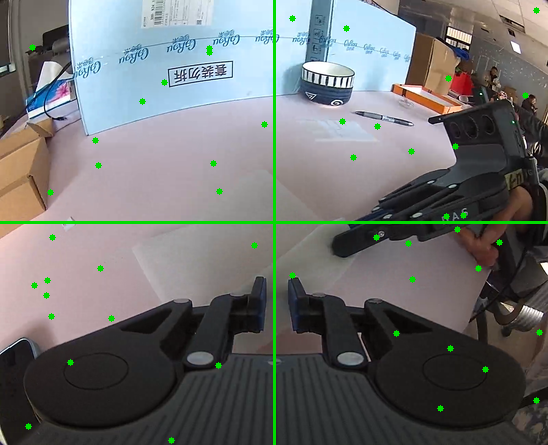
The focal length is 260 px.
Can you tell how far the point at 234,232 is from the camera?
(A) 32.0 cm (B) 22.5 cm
(B)
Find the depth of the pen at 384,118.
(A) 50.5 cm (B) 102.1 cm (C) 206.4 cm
(A)
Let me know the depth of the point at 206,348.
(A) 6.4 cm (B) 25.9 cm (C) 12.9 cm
(A)
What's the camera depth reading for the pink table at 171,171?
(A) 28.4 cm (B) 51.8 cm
(A)
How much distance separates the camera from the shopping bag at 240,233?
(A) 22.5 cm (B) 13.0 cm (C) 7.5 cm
(A)
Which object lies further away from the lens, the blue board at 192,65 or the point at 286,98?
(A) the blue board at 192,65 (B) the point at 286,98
(B)
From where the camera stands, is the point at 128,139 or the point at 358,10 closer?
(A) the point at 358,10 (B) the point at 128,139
(B)
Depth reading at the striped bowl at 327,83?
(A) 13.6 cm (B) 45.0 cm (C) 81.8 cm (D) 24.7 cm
(B)
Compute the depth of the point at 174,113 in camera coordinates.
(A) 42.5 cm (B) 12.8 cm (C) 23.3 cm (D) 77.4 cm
(A)
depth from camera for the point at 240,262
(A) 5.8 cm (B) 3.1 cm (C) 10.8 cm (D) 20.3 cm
(D)
